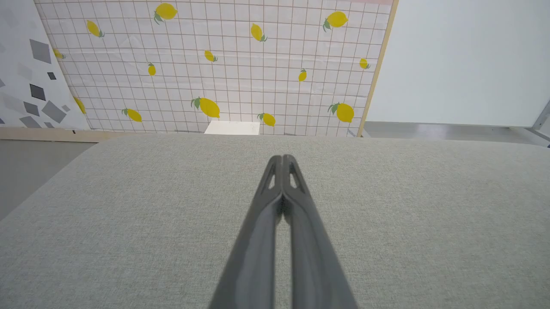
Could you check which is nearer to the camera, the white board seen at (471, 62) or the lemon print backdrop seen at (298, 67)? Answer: the lemon print backdrop
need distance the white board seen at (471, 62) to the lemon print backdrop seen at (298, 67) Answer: 866mm
